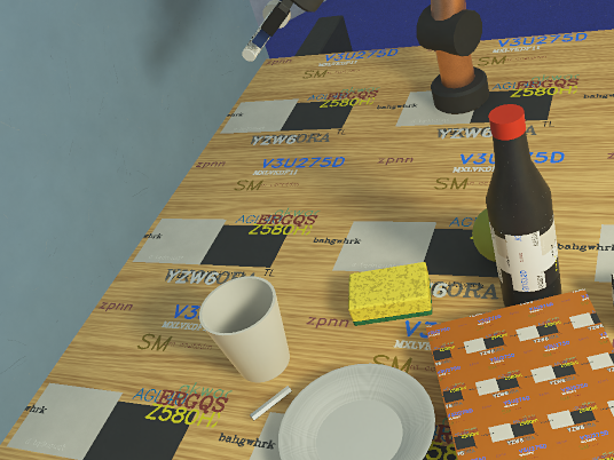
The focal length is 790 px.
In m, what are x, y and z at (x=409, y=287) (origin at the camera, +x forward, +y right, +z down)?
(0.848, 0.110, 0.062)

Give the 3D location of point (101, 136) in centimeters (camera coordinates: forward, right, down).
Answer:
(102.9, -26.7, -12.1)

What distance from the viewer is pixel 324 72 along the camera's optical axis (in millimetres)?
1330

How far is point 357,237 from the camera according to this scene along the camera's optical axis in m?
0.98

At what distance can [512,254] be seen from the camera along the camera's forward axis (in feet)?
2.48

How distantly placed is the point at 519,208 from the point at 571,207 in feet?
0.74

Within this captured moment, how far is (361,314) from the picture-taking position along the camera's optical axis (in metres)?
0.85

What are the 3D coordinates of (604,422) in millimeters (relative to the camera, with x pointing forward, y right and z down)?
(660, 249, 162)

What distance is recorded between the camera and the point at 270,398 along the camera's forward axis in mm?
814

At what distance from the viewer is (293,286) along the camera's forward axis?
0.95 m

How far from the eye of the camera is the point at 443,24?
1.05 m

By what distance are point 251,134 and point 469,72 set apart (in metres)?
0.35

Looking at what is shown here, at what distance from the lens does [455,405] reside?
0.71m

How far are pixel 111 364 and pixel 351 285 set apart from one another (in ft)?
0.99

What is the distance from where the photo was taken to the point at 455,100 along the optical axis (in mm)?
1106
